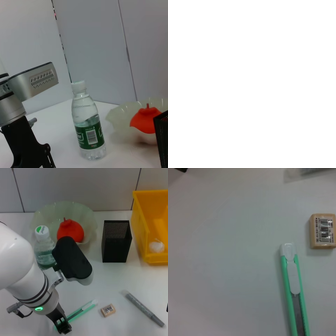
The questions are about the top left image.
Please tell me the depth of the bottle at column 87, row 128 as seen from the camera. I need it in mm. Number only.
463

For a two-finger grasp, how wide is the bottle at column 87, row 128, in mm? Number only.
58

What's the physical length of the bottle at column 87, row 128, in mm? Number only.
179

